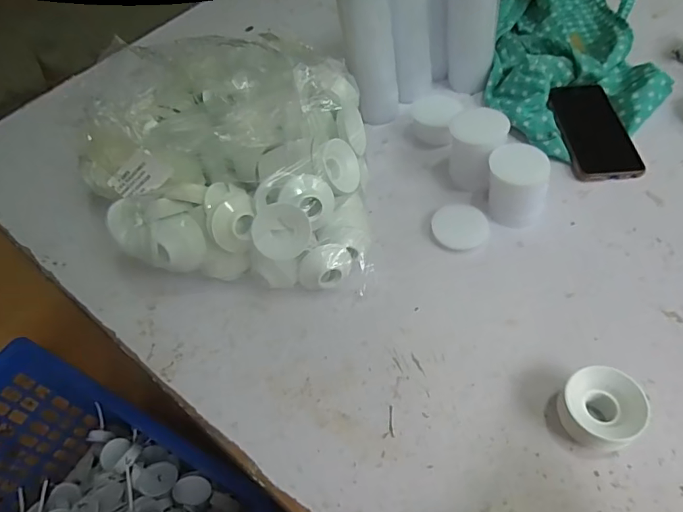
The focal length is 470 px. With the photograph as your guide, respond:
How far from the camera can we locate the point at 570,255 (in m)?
0.487

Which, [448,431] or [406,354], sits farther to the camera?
[406,354]

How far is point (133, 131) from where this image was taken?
45.8 centimetres

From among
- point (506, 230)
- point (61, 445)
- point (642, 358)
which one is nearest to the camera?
point (642, 358)

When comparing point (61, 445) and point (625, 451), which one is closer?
point (625, 451)

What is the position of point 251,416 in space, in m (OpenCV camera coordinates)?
(-0.082, 0.146, 0.427)

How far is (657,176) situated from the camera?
54.0cm

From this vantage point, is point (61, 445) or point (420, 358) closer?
point (420, 358)

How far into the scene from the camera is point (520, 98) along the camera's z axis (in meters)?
0.614

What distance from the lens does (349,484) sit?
383 mm

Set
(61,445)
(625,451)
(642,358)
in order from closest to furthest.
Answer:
(625,451)
(642,358)
(61,445)

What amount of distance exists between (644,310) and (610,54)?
0.384 meters

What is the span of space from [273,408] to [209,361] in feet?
0.286

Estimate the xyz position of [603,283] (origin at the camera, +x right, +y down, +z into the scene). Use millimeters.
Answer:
(258, 27, 463)

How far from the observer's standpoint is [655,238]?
1.601ft

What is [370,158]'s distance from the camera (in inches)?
24.42

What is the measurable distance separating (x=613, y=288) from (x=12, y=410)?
1050mm

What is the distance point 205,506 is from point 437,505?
72.8 cm

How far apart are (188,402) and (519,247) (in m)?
0.370

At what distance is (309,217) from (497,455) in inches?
10.45

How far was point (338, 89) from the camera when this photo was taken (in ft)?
1.711

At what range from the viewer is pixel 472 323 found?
17.86 inches

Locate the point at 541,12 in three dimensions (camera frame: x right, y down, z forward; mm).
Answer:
(308, -374, 720)
